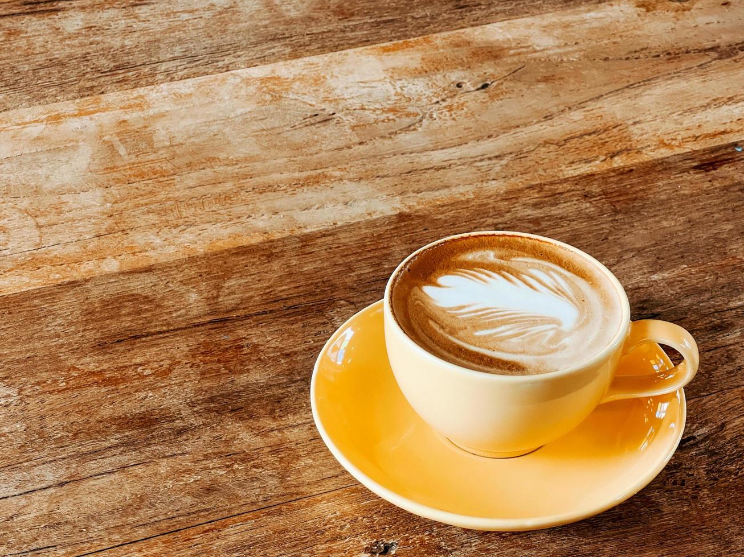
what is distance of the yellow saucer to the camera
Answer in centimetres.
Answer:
44.4
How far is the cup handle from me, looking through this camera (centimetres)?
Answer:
45.6
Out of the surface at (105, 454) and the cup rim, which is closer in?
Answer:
cup rim
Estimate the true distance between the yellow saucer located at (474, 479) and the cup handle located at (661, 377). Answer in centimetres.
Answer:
8.7
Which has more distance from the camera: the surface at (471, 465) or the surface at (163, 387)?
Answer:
surface at (163, 387)
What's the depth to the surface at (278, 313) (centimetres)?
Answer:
57.2
